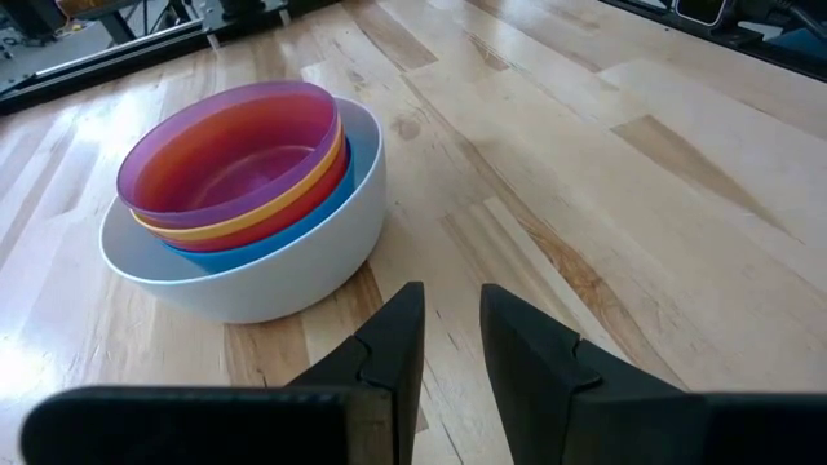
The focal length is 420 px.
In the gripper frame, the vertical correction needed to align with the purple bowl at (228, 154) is 1.3 cm up.
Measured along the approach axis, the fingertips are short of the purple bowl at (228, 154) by 17.6 cm.
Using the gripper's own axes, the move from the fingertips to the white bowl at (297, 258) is 6.5 cm left, 2.0 cm down and 8.0 cm forward.
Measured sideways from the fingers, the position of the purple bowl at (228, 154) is 13.4 cm left.
